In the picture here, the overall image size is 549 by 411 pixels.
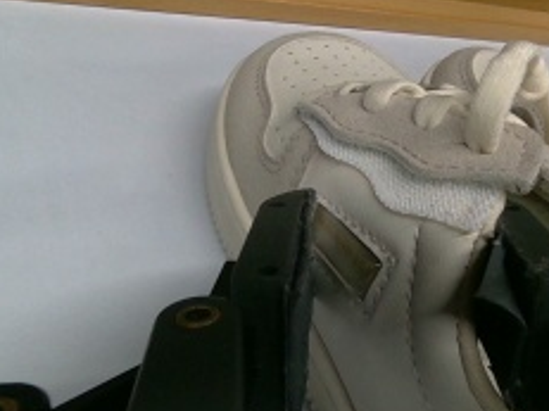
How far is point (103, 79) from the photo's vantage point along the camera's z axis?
177 millimetres

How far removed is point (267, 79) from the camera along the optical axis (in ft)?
0.456

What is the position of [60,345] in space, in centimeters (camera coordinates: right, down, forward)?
(-4.7, 3.1, 12.2)

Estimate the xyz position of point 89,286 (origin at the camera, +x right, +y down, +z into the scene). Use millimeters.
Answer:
(-44, 20, 132)

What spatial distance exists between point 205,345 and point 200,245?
83 mm

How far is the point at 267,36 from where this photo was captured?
217mm

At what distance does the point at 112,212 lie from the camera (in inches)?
5.78

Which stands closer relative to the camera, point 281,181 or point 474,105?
point 474,105

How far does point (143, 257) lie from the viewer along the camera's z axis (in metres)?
0.140

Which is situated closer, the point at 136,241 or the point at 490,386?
the point at 490,386

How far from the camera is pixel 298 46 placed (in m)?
0.152

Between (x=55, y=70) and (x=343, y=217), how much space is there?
12.2 cm

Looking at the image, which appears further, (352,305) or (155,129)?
(155,129)

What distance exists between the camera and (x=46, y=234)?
0.138 m

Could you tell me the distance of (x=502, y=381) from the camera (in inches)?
2.94

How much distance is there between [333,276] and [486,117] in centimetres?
4.1

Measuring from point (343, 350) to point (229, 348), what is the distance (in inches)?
1.54
